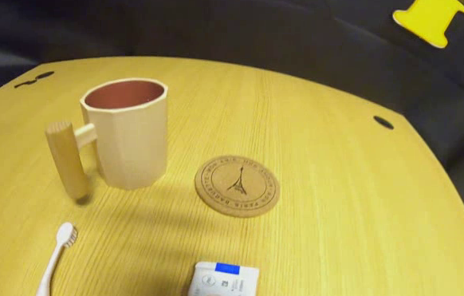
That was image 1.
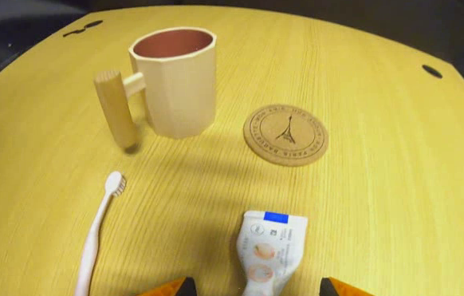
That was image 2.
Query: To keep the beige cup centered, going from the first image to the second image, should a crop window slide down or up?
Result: up
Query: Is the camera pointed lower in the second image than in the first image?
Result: yes
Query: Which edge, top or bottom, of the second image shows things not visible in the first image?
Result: bottom
